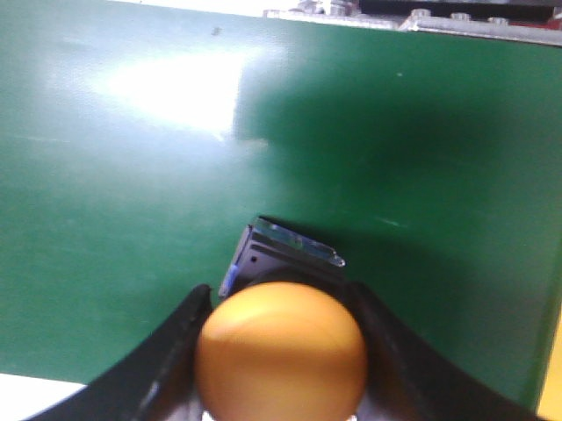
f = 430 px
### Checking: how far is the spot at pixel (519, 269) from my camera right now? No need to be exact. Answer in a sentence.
I'd say 165 mm.

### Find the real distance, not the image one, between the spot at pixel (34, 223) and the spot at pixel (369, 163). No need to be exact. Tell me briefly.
roughly 129 mm

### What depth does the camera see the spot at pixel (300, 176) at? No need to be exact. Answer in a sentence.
The depth is 161 mm.

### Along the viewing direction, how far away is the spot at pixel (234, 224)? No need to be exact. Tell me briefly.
Maybe 165 mm.

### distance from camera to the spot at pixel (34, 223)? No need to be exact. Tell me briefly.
Approximately 166 mm.

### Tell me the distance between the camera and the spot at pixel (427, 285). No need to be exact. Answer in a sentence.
The depth is 167 mm.

